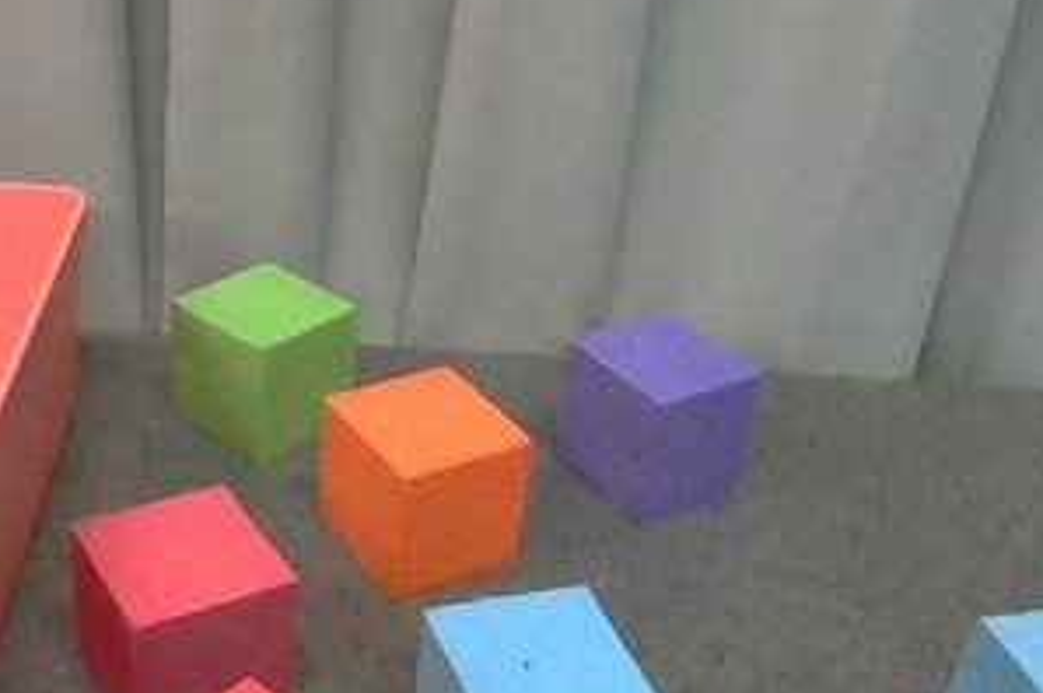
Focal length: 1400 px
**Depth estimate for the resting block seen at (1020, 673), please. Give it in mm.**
Around 449 mm.

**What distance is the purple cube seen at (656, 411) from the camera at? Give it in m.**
It's 0.575 m away.

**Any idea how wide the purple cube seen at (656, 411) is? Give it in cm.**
That'd be about 8.1 cm.

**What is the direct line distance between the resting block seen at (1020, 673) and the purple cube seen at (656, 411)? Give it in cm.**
I'd say 17.9 cm.

